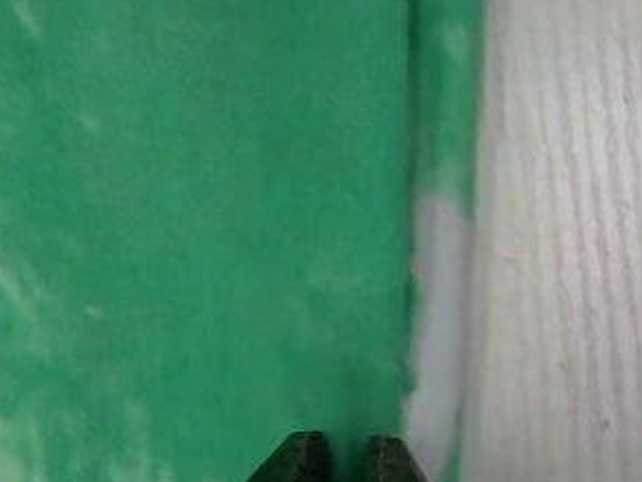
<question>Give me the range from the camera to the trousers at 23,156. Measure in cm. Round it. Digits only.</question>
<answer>15</answer>
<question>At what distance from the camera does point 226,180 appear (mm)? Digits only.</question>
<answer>161</answer>
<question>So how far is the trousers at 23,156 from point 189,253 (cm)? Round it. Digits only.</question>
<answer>3</answer>
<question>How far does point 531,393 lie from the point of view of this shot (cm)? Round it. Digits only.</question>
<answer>16</answer>
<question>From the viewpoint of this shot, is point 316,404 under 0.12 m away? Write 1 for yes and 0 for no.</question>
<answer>0</answer>
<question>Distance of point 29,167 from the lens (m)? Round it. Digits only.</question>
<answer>0.15</answer>
